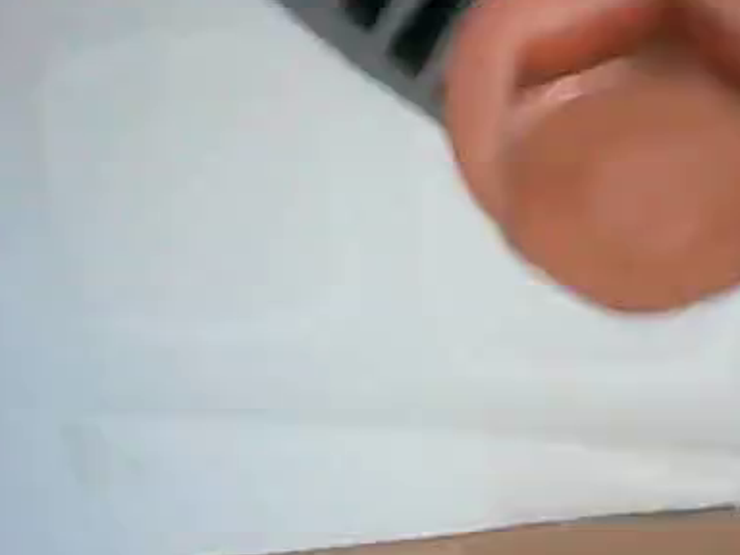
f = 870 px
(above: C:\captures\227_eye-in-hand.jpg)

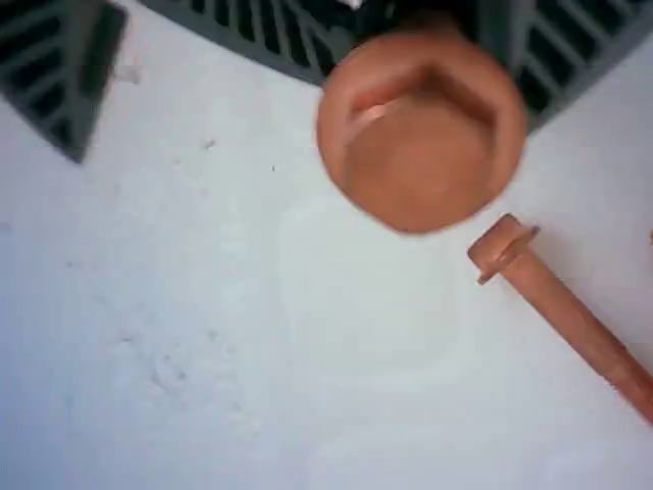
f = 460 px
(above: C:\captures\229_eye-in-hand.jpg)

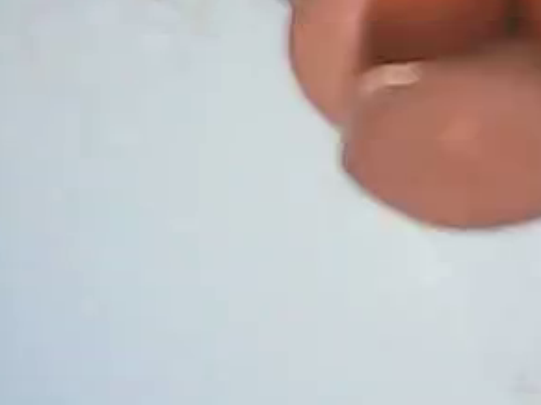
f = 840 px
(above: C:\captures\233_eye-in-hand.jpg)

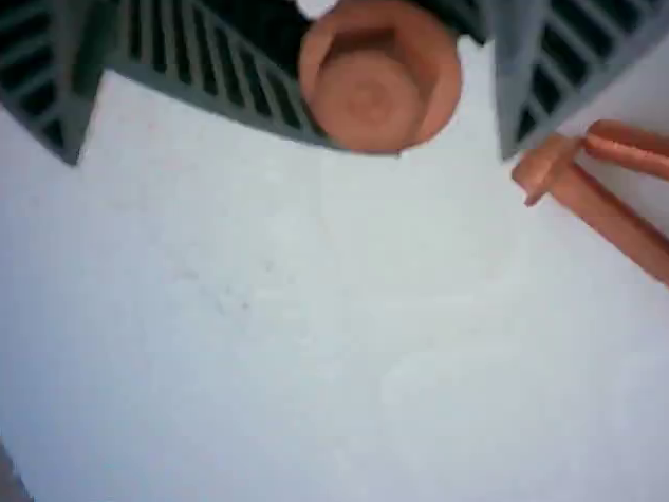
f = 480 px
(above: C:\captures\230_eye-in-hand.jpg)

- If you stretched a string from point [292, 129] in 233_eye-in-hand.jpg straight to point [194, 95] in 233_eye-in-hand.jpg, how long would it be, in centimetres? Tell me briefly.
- I'd say 2.3 cm.
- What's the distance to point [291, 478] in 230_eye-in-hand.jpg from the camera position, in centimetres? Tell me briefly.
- Somewhere near 23.1 cm.
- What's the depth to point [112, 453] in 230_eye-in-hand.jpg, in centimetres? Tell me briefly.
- 21.3 cm or so.
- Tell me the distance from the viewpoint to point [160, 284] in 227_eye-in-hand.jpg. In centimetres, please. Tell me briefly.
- 22.8 cm, roughly.
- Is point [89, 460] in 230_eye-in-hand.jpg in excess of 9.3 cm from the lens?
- Yes
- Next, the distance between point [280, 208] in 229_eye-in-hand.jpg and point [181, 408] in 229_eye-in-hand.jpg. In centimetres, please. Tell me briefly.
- Just about 12.0 cm.
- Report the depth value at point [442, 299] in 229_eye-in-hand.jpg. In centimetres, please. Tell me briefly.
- 28.0 cm.
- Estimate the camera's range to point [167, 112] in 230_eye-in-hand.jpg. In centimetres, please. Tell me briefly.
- 23.5 cm, roughly.
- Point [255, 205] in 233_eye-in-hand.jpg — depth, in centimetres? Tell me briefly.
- Roughly 19.7 cm.
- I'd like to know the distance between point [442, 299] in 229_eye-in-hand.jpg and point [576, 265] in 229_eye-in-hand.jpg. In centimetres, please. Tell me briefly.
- Approximately 8.6 cm.
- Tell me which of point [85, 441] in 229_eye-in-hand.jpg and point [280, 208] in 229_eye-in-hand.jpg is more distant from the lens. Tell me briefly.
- I'd go with point [280, 208] in 229_eye-in-hand.jpg.
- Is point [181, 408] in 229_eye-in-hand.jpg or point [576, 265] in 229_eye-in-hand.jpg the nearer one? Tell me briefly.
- Point [181, 408] in 229_eye-in-hand.jpg is nearer.
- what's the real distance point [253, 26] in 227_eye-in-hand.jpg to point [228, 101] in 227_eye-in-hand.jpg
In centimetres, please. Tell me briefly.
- It comes to 1.8 cm.
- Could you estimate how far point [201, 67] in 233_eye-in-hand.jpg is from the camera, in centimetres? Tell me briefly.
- Around 18.2 cm.
